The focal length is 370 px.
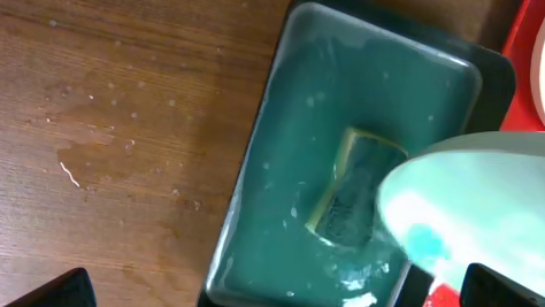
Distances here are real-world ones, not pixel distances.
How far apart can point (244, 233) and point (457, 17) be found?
25.4 centimetres

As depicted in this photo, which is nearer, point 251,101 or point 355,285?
point 251,101

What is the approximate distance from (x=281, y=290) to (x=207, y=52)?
0.212m

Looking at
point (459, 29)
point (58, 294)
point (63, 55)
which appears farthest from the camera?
point (459, 29)

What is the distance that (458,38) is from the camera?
287mm

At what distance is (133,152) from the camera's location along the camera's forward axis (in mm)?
295

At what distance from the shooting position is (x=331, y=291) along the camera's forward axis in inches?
13.27

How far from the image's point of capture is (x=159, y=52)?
0.282m

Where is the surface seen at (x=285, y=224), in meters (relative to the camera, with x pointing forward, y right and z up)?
(0.317, 0.011, -0.061)

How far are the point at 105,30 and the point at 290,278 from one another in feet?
0.818

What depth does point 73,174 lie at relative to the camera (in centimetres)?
29.2

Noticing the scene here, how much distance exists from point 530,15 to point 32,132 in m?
0.416

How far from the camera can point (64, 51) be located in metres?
0.274

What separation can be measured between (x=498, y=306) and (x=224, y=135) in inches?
9.60

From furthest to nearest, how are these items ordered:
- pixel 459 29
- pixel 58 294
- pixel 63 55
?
pixel 459 29, pixel 63 55, pixel 58 294

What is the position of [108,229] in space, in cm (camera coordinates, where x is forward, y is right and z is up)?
(30.5, -13.3, -6.2)

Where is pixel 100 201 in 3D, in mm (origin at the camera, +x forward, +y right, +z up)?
(300, -137, -39)

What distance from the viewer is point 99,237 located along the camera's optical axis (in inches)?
12.03

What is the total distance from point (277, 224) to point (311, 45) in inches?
5.85

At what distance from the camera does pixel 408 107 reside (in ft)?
1.012

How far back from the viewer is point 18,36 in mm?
268

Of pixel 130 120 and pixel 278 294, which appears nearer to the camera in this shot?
pixel 130 120

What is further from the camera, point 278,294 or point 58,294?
point 278,294
